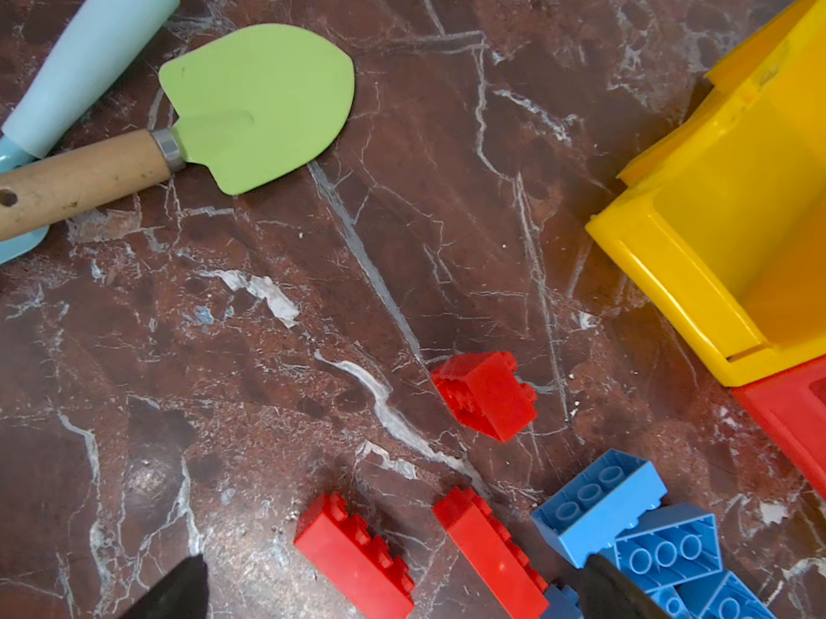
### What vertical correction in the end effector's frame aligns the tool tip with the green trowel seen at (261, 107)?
The up/down move of the end effector in its own frame that lines it up with the green trowel seen at (261, 107) is 4.0 in up.

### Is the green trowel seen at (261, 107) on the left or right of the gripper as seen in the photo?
The side of the gripper that the green trowel seen at (261, 107) is on is the left.

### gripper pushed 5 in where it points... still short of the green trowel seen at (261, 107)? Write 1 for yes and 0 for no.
1

